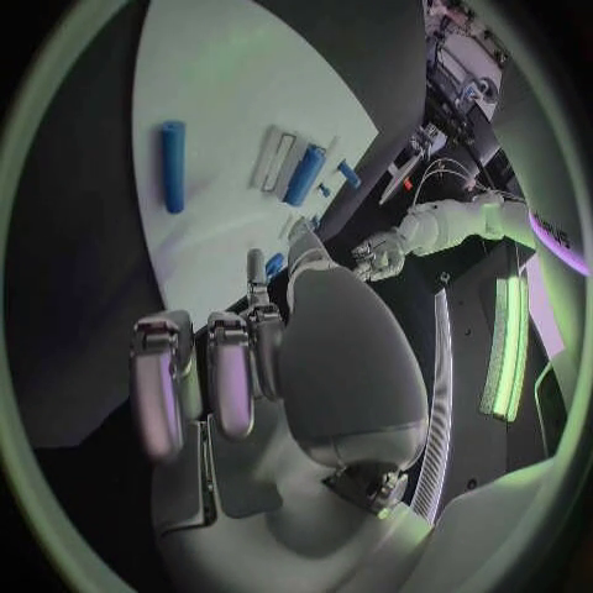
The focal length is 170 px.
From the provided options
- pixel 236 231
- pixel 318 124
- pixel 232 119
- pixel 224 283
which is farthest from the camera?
pixel 224 283

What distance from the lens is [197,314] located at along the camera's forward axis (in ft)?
0.883

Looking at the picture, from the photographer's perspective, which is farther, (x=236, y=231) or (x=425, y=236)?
(x=425, y=236)

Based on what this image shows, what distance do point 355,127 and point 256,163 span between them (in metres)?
0.179

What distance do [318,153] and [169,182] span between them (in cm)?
14.1

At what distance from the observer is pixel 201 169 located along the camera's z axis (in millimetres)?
104

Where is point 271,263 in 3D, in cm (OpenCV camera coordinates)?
(-4.7, -5.6, 36.0)

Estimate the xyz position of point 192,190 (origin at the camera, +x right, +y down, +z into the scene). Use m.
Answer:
(-0.082, -0.068, 0.110)

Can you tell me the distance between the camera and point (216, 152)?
103 millimetres

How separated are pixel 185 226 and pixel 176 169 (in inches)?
2.56

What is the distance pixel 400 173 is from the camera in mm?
1238

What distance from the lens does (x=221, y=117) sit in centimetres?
8.4

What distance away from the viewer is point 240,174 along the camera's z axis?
0.451 ft

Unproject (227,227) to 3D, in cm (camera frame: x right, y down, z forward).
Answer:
(-7.6, -6.3, 18.1)

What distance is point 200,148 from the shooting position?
91 millimetres

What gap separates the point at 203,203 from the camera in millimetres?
129

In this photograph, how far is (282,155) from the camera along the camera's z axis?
139 millimetres

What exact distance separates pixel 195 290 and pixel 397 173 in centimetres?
183.7

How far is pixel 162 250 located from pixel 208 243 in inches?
2.21

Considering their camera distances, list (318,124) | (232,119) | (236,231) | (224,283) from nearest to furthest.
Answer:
1. (232,119)
2. (318,124)
3. (236,231)
4. (224,283)

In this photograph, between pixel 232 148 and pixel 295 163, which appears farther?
pixel 295 163

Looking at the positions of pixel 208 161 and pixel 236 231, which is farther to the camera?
pixel 236 231

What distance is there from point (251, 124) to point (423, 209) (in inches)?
18.59
